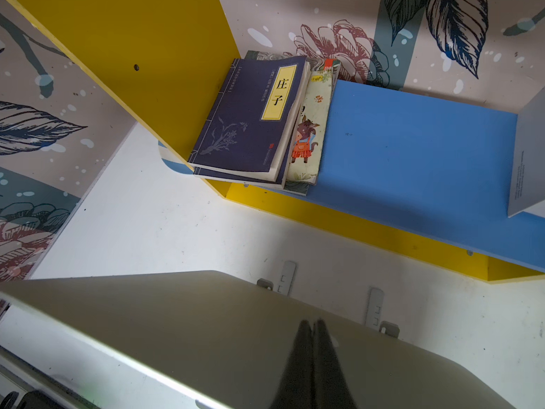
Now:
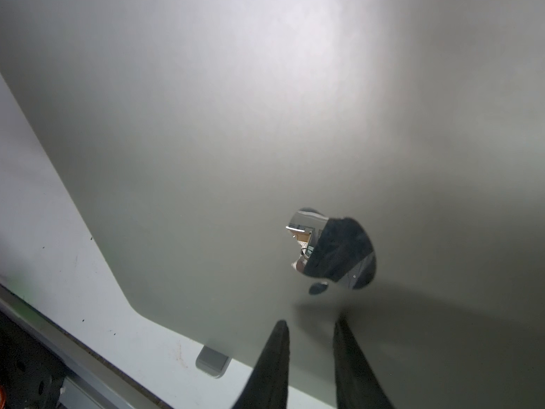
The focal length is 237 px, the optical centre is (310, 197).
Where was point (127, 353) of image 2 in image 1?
out of view
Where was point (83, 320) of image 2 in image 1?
out of view
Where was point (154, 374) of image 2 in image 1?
out of view
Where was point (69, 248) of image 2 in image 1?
hidden
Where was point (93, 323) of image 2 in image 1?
out of view
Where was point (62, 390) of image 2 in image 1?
out of view
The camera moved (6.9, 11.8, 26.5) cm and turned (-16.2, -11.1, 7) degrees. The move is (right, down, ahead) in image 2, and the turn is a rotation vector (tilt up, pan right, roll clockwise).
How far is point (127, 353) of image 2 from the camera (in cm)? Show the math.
Match in image 1: out of view, so can't triangulate
Depth by eye ≈ 19.7 cm
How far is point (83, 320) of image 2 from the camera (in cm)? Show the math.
Match in image 1: out of view, so can't triangulate
Depth by eye ≈ 21.5 cm
